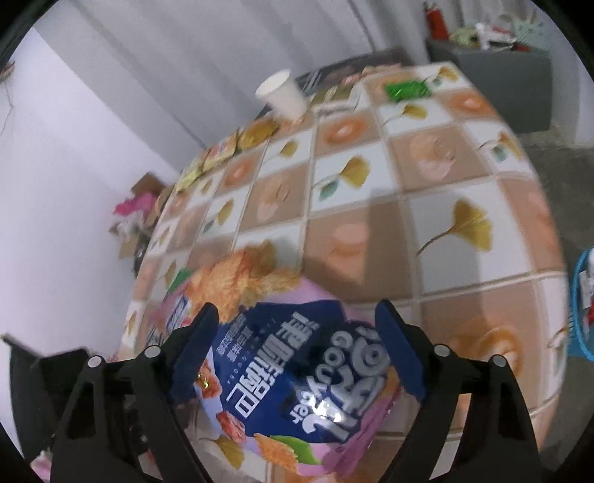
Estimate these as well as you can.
checking depth order, the spot at pixel [369, 139] or the white paper cup at pixel [281, 94] nearer the camera?
A: the white paper cup at pixel [281, 94]
B: the spot at pixel [369, 139]
B
please estimate depth for the green wrapper at pixel [406, 88]
A: 2.536 m
B: 0.539 m
C: 1.169 m
D: 0.248 m
D
What depth would a depth sensor at the camera report for the spot at pixel [196, 252]?
A: 0.569 m
B: 0.312 m
B
